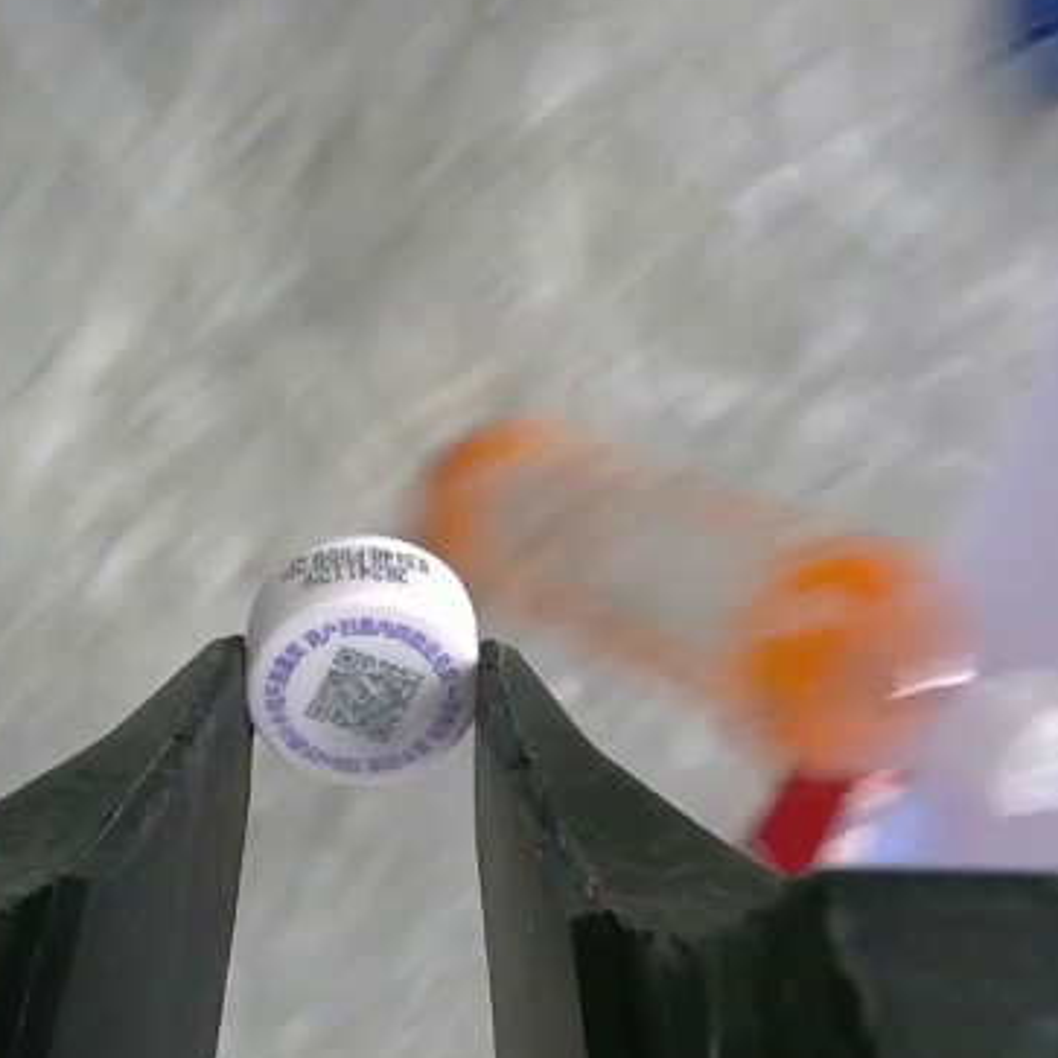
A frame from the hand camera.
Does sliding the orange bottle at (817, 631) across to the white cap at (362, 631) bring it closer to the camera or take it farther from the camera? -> Closer.
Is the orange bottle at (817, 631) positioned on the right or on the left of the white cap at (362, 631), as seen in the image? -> Right.
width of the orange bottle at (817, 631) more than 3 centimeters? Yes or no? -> Yes.
